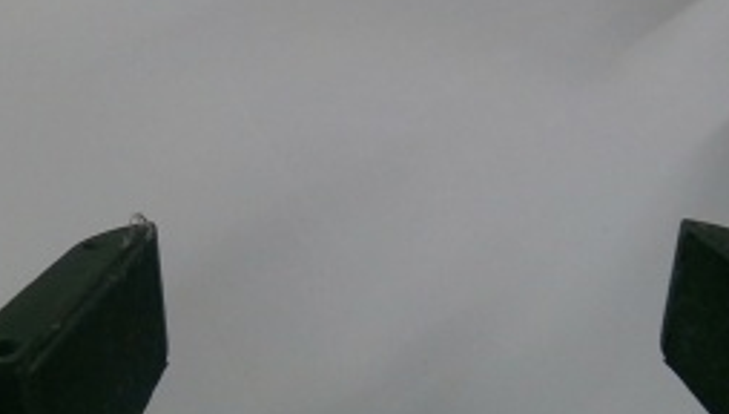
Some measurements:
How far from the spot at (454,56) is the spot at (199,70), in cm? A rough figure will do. Around 11 cm, point to point.
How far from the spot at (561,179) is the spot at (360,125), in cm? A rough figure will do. Around 8 cm, point to point.
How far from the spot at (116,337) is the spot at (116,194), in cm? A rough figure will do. Around 16 cm, point to point.
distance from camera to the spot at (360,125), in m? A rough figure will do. It's 0.24 m away.
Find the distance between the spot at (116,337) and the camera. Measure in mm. I'd estimate 82 mm.
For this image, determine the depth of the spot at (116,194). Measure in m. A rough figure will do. About 0.23 m from the camera.
